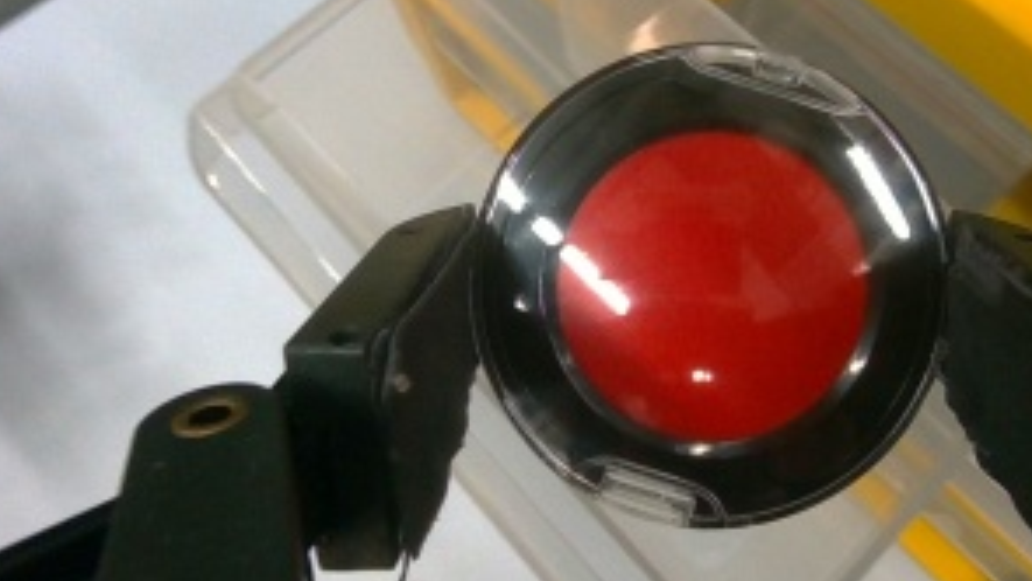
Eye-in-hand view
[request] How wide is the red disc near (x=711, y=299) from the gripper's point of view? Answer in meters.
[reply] Around 0.034 m
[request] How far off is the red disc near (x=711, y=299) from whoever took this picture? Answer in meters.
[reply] Around 0.084 m
